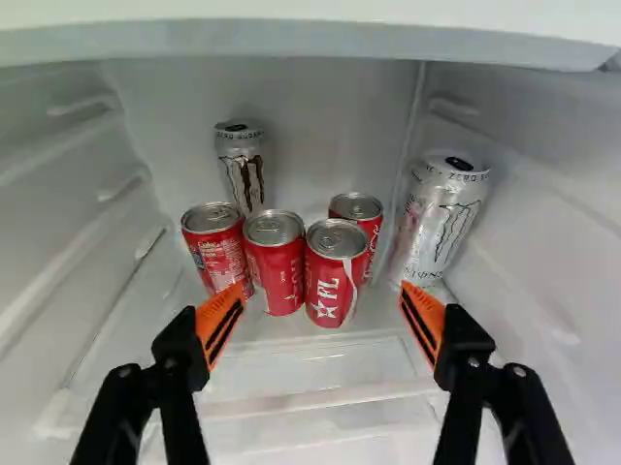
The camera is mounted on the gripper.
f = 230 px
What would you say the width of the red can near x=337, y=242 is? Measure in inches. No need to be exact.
roughly 2 in
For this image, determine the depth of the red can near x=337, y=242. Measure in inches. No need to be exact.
roughly 8 in
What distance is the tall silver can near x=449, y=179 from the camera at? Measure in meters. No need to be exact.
roughly 0.19 m
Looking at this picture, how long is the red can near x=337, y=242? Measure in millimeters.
roughly 109 mm
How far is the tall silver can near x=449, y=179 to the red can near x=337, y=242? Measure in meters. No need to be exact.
roughly 0.11 m
